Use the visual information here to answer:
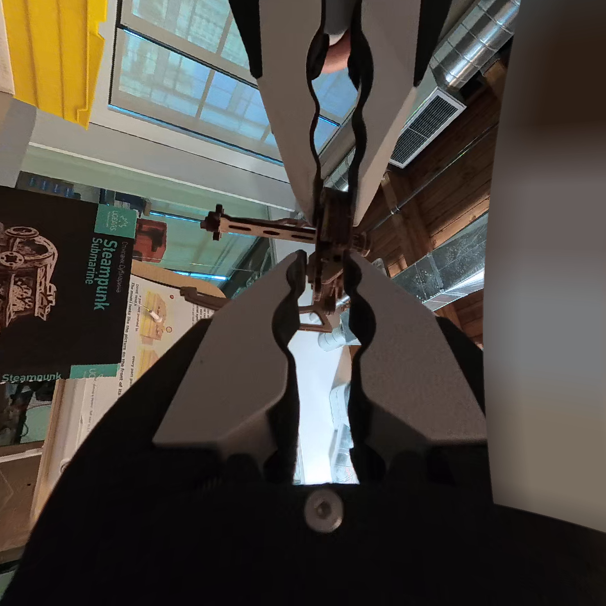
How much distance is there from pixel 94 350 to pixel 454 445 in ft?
1.20

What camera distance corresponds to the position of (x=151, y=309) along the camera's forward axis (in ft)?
1.61

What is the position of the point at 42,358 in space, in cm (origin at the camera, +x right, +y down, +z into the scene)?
(-23.5, 4.8, 32.7)

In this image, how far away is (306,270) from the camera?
0.461 ft

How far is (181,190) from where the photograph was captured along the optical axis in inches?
139.07

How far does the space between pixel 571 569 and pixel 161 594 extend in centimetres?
5.5

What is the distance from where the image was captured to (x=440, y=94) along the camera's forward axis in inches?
84.66

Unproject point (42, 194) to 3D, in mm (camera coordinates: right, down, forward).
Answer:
(-279, -120, 374)

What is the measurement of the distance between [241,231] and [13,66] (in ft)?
1.45

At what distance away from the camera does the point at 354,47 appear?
137 millimetres

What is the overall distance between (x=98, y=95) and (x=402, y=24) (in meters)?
3.59

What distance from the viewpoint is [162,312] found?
0.51 m

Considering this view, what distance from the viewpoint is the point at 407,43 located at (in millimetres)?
125

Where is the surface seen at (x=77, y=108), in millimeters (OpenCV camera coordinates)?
(-287, -252, 432)

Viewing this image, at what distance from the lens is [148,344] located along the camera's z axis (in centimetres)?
47.3

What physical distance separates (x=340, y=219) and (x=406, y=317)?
6.6 centimetres

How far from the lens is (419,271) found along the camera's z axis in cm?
232.4
